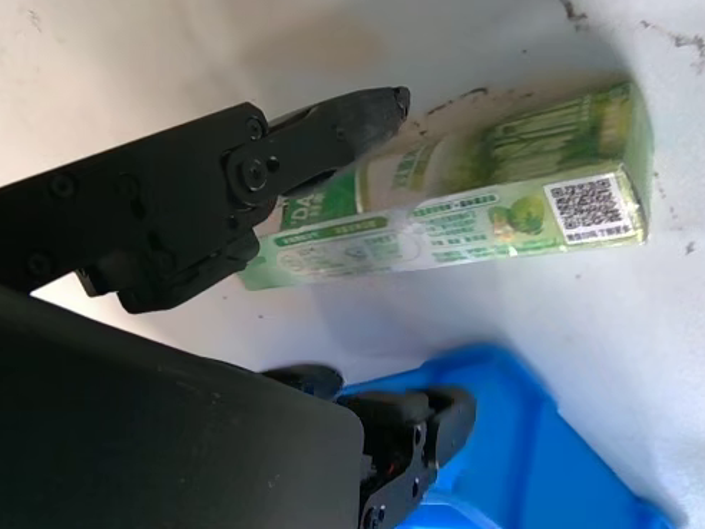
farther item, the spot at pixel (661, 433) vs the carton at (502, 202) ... The spot at pixel (661, 433)
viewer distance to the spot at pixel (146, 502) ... 6 cm
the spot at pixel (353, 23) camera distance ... 16 cm
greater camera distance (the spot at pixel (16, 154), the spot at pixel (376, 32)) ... The spot at pixel (16, 154)
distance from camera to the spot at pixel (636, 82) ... 14 cm
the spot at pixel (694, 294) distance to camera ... 18 cm
